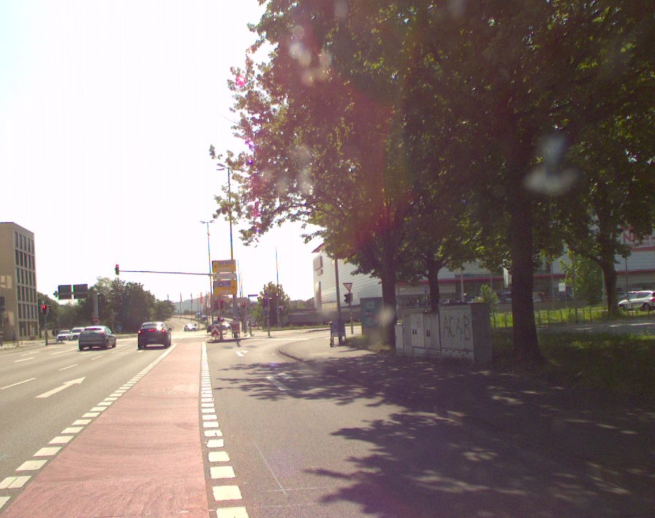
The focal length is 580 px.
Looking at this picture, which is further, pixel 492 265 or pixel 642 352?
pixel 492 265

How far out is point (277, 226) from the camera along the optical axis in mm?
28656

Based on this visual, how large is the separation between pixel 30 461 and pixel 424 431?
192 inches

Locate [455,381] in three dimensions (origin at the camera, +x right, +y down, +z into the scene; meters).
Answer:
(2.58, 2.57, 12.31)

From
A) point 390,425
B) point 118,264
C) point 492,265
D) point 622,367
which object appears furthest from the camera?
point 118,264

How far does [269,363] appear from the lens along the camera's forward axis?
68.7ft

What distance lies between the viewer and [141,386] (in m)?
13.5

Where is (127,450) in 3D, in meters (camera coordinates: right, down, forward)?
(-2.41, 2.25, 6.47)

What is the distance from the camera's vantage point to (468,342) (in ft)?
49.9

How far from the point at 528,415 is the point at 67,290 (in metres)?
69.3

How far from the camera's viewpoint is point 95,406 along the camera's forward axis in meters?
10.2

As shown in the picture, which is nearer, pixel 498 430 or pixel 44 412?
pixel 498 430

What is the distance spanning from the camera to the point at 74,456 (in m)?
6.06

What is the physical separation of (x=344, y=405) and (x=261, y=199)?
63.2 ft

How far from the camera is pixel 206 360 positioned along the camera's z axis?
22.7m

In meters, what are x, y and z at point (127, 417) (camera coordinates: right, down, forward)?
(-3.28, 2.52, 8.85)

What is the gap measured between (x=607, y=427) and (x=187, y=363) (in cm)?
1692

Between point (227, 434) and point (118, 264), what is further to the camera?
point (118, 264)

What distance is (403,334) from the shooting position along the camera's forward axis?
19978 millimetres

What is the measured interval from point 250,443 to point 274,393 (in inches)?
194

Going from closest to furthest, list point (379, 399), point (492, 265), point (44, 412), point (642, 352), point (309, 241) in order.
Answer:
point (44, 412) < point (379, 399) < point (642, 352) < point (309, 241) < point (492, 265)

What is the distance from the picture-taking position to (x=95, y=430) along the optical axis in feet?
25.3

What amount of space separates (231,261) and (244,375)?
103 ft
